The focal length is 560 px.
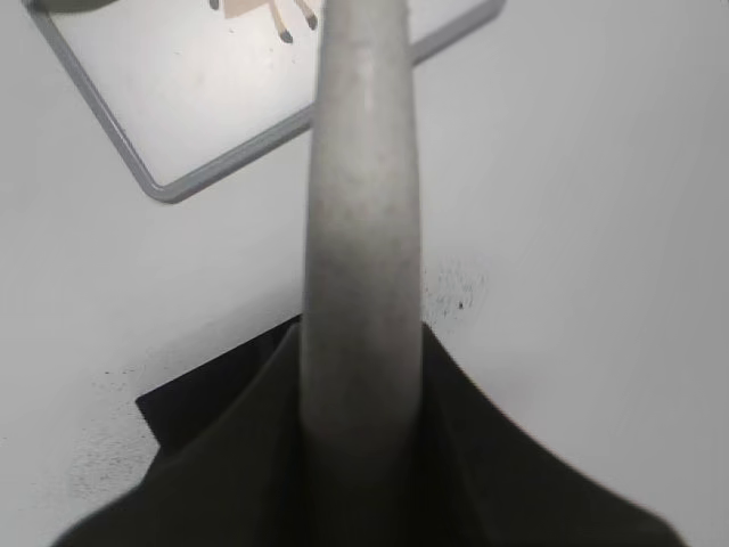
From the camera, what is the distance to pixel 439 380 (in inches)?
3.68

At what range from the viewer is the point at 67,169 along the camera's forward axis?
0.299 m

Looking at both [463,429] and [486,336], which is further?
[486,336]

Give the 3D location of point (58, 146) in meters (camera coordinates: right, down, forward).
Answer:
(-0.163, -0.056, 0.297)

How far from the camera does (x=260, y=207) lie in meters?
0.311

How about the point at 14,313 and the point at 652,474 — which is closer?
the point at 14,313

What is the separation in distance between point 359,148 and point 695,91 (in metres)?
0.310

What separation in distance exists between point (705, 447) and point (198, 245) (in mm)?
331

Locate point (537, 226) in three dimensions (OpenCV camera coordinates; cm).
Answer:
(9.8, -1.5, 32.4)

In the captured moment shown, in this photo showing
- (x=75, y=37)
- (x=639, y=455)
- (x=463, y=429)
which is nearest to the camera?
(x=463, y=429)

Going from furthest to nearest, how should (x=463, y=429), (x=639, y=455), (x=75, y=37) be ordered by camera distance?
(x=639, y=455), (x=75, y=37), (x=463, y=429)

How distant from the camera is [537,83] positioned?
1.029 feet

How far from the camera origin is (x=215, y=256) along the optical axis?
0.312 meters

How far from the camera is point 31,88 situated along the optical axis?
0.293 m

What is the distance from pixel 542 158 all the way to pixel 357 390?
265 millimetres

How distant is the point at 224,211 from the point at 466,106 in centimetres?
14.6

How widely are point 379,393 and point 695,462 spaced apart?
1.150 ft

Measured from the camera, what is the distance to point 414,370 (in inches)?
3.58

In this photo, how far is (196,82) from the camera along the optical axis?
29.6 cm

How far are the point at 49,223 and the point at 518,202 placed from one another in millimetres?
258

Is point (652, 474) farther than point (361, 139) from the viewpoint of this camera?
Yes

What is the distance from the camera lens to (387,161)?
0.282 ft

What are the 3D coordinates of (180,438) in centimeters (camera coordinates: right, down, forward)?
(-10.6, 10.6, 32.0)
